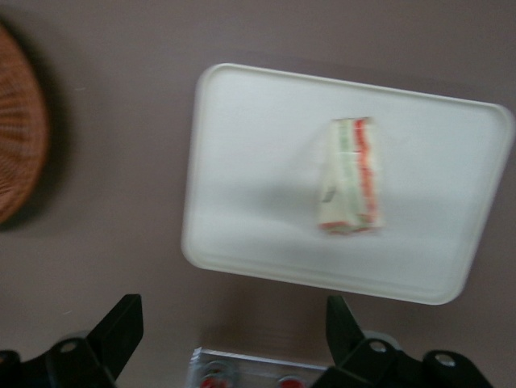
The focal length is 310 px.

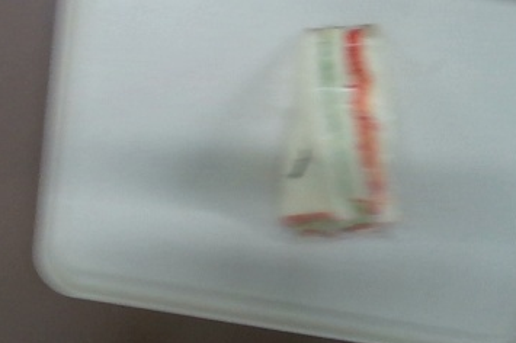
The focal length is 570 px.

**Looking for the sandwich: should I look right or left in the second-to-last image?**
right

